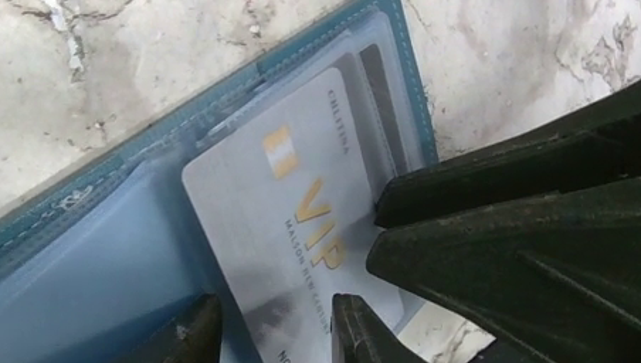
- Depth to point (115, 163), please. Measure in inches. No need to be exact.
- 5 inches
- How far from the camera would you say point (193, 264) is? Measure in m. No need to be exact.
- 0.14 meters
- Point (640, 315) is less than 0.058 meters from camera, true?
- no
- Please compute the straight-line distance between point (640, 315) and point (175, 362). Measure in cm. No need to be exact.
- 11 centimeters
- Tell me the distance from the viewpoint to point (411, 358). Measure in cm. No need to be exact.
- 10 centimeters
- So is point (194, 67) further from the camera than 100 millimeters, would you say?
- yes
